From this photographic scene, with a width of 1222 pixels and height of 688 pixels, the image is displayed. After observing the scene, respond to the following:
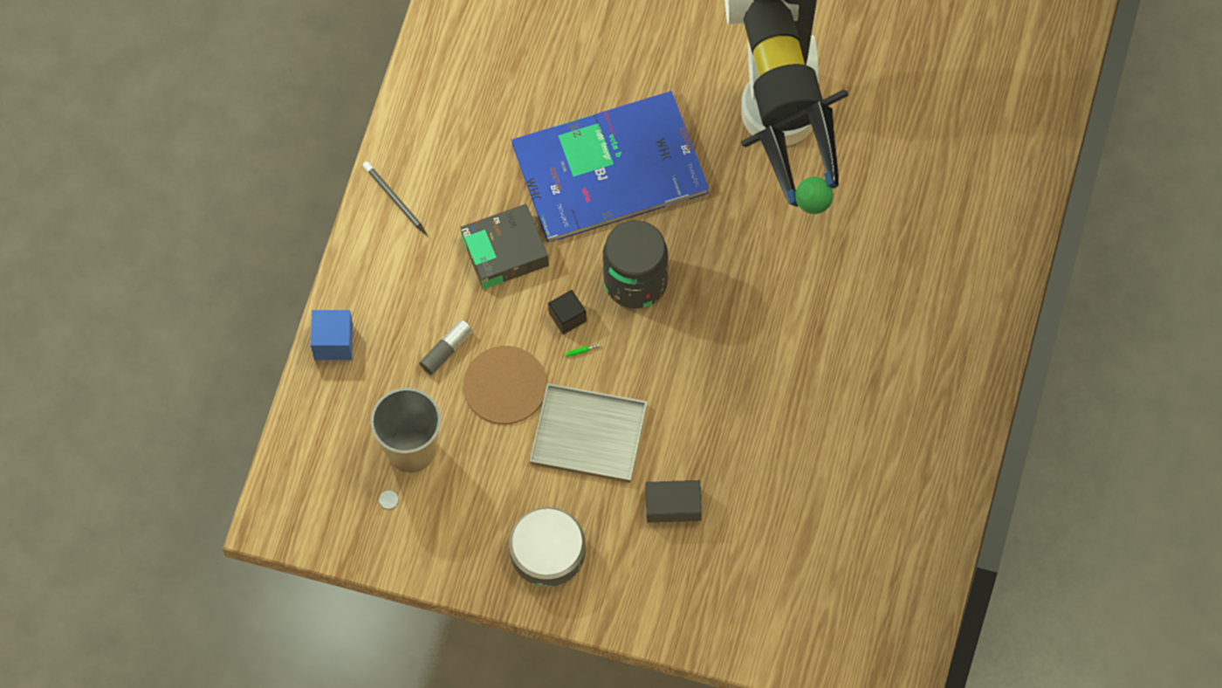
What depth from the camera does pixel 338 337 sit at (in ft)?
12.62

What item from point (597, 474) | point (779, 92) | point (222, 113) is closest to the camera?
point (779, 92)

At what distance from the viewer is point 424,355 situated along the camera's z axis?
388.4 cm

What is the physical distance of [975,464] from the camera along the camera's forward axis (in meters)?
3.82

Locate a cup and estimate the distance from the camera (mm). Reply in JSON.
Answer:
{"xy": [407, 428], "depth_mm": 3842}

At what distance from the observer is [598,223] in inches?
154.84

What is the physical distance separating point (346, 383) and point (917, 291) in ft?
2.19

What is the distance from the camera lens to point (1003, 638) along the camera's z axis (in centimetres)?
438.2

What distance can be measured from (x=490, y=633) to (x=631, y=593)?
25.84 inches

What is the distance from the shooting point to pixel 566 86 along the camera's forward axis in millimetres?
4017

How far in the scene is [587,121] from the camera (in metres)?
3.98

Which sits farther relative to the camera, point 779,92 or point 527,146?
point 527,146

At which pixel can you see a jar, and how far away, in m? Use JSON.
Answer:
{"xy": [635, 264], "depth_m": 3.821}

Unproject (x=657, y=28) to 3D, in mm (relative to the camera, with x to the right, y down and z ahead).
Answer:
(56, -378, 4046)

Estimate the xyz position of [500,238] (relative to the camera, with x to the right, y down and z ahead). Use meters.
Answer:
(-0.128, -0.122, 3.907)

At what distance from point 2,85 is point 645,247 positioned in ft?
4.19

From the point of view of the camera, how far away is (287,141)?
4.67 m

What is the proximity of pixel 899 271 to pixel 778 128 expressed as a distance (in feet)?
1.27

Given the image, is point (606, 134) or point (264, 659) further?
point (264, 659)
